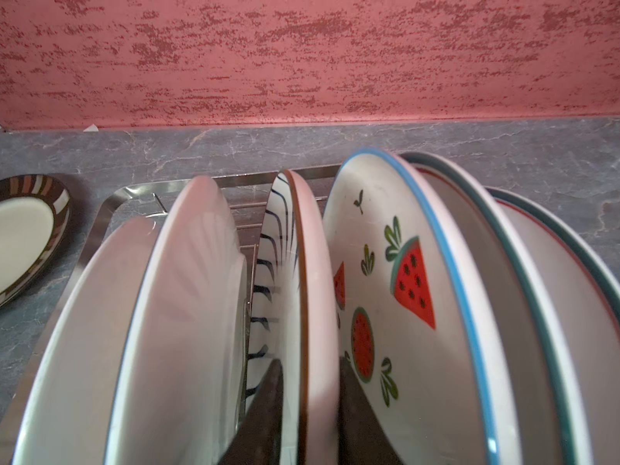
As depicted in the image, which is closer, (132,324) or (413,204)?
(132,324)

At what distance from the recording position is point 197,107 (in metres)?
0.448

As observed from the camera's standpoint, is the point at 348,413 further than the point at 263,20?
No

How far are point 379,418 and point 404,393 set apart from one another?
31 mm

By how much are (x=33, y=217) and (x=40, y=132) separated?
22.7 centimetres

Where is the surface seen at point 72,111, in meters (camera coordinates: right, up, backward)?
(-0.445, 0.212, -0.474)

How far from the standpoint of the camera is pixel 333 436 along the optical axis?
6.7 cm

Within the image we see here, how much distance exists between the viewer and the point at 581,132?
36.9cm

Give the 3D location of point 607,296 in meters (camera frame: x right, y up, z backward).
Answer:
(0.107, -0.022, -0.097)

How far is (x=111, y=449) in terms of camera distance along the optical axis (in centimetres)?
6.4

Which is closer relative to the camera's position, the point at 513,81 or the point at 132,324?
the point at 132,324

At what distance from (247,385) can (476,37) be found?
448mm

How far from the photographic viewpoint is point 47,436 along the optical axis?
0.303 feet

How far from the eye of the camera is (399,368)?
0.120m

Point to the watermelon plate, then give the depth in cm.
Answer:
(400,282), 11.9 cm

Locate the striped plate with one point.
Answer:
[315,262]

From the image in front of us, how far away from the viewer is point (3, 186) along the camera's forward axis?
376 millimetres

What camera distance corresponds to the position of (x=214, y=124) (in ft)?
1.539

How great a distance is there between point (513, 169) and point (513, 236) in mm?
352
